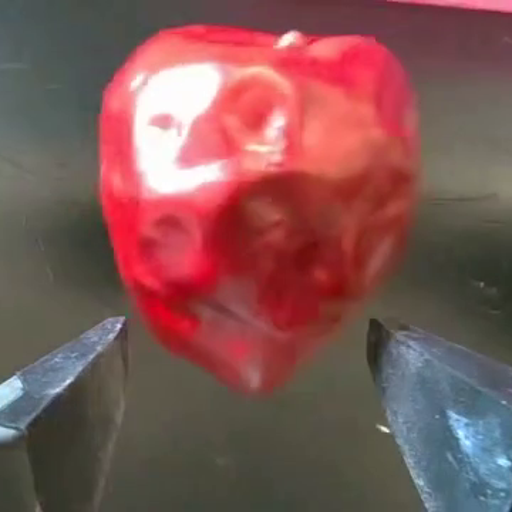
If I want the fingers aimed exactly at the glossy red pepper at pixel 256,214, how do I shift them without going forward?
Left 3 mm, up 34 mm

